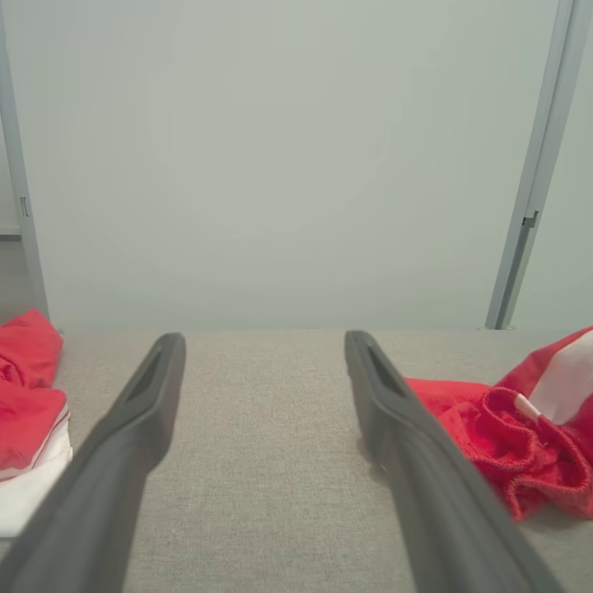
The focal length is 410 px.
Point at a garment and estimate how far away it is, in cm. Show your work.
Location: (585, 433)
Edges: (565, 338), (570, 511)
Size in pixels = sqrt((570 - 565)**2 + (511 - 338)**2) = 173 px
True size ~ 11.5 cm
Depth = focal length * true size / size in pixels = 410 * 11.5 / 173 = 27.3 cm
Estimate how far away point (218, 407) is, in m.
0.37
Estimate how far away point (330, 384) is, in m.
0.41
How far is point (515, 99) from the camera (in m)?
0.74
